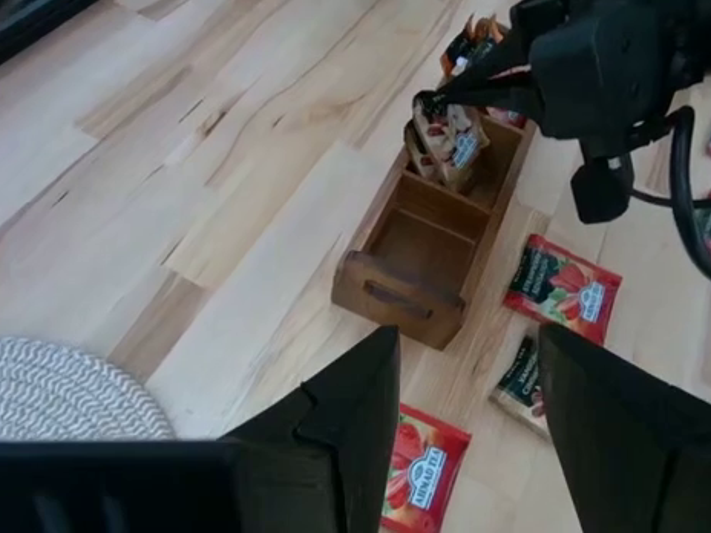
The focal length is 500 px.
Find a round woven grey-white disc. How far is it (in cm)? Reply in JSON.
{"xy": [23, 389], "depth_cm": 25.3}
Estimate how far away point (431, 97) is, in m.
0.308
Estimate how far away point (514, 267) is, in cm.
36.0
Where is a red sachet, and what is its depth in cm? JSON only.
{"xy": [563, 293], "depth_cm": 35.2}
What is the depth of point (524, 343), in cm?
33.0
